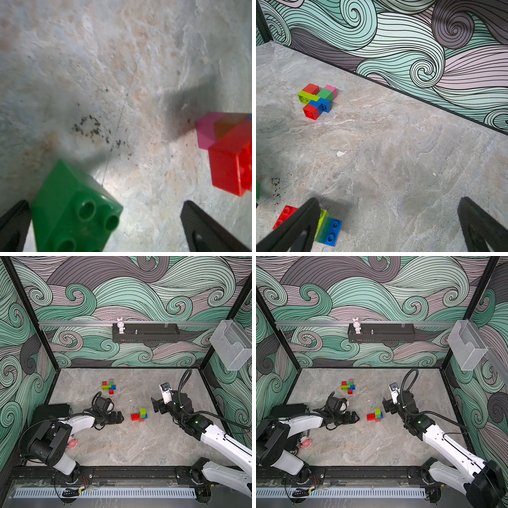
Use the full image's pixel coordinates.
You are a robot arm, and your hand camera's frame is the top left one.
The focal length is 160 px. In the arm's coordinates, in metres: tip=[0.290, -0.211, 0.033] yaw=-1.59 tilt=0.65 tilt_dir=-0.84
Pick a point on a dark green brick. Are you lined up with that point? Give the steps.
Dark green brick: at (73, 216)
Where the gripper would land if lowered straight down: (106, 205)
Gap right in the picture ≈ -0.023 m
Gap up in the picture ≈ 0.008 m, after correcting for the viewing angle (in raw pixels, the point is below the landing spot)
Picture right, in the arm's axes = (cos(yaw), sin(yaw)) = (cos(-1.59), sin(-1.59)) = (-0.019, -1.000)
Picture up, in the arm's axes = (-sin(yaw), cos(yaw)) = (1.000, -0.019)
Move = gap right × picture right + gap up × picture up = -0.023 × (-0.019, -1.000) + 0.008 × (1.000, -0.019) = (0.008, 0.023) m
New position = tip + move = (0.290, -0.211) + (0.008, 0.023) = (0.298, -0.188) m
Length of the move = √(0.008² + 0.023²) = 0.024 m
Lined up (within 0.02 m)? 0.024 ≥ 0.02, so no
